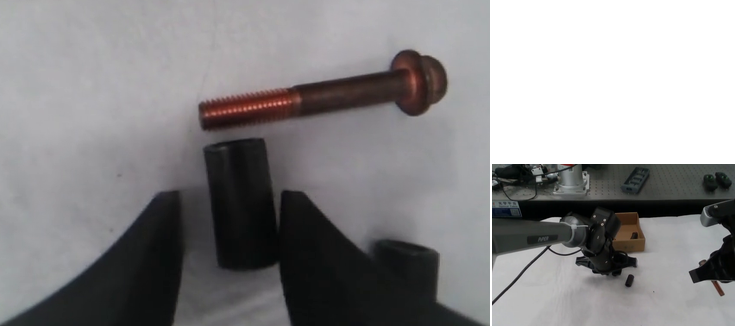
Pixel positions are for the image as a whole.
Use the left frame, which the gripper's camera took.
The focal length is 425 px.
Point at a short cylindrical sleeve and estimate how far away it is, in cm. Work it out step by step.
Location: (241, 207)
Edge pixels: (234, 141), (250, 269)
Apparent span = √((250 − 234)² + (269 − 141)²) = 129 px
Actual span ≈ 3.5 cm
Depth = focal length × actual span / apparent span = 425 × 3.5 / 129 = 11.5 cm
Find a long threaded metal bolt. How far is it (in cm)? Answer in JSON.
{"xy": [320, 94], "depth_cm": 13.1}
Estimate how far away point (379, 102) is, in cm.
13.5
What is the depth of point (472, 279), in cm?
14.9
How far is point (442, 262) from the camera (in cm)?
14.7
